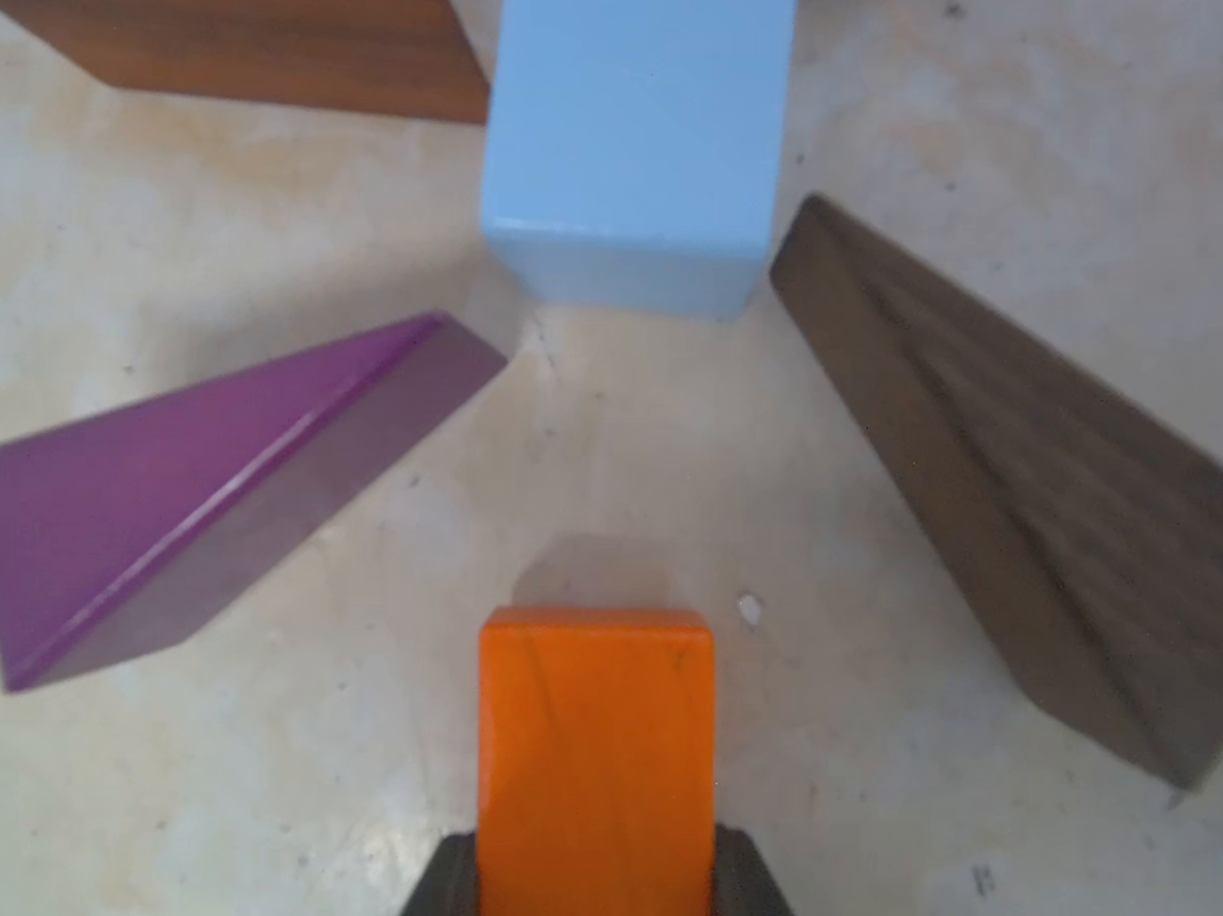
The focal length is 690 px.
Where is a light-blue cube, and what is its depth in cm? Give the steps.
Pixel: (645, 51)
Edges: (490, 108), (781, 136)
Size in pixels = sqrt((781 - 490)^2 + (136 - 108)^2) = 292 px
Actual size ≈ 3.1 cm
Distance = focal length * actual size / size in pixels = 690 * 3.1 / 292 = 7.3 cm
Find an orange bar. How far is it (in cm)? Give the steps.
Pixel: (597, 730)
Edges: (479, 820), (713, 822)
Size in pixels = sqrt((713 - 479)^2 + (822 - 820)^2) = 234 px
Actual size ≈ 2.8 cm
Distance = focal length * actual size / size in pixels = 690 * 2.8 / 234 = 8.3 cm
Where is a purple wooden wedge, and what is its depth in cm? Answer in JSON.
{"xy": [135, 511], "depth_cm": 7.8}
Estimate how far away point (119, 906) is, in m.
0.108
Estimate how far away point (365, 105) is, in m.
0.102
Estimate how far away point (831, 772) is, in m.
0.095
